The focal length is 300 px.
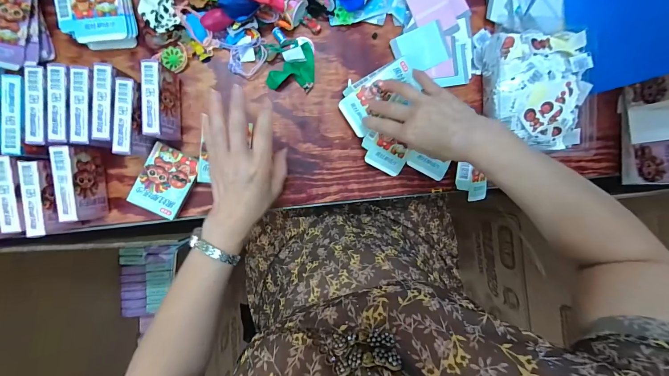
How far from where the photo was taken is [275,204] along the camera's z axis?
0.452m

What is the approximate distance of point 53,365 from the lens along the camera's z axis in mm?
599

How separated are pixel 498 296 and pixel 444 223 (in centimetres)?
45.2

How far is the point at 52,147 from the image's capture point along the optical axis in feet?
1.179

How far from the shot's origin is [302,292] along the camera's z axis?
1.292ft

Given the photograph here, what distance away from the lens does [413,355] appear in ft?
0.732

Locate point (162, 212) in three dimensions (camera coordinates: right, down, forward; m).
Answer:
(-0.244, 0.035, 0.419)

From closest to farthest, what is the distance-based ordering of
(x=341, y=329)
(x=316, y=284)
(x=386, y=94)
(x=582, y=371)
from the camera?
(x=582, y=371), (x=341, y=329), (x=316, y=284), (x=386, y=94)

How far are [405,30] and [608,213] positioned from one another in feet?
1.209

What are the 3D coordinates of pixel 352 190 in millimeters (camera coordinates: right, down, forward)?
(28, 5, 476)

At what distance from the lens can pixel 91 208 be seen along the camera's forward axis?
0.394m

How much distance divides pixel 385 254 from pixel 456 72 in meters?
0.319

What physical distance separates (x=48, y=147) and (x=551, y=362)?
0.543 metres

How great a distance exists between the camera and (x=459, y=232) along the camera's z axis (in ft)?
3.415

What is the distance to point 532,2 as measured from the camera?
501 mm

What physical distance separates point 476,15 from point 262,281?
0.572m

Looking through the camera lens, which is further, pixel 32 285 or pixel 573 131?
pixel 32 285

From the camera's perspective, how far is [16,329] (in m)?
0.549

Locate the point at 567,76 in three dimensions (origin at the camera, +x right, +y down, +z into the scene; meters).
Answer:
(0.370, -0.177, 0.470)

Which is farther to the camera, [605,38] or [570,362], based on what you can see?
[605,38]

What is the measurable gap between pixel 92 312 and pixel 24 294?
0.513 feet

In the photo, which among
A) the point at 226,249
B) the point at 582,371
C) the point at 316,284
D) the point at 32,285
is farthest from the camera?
the point at 32,285

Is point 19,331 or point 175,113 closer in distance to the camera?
point 175,113
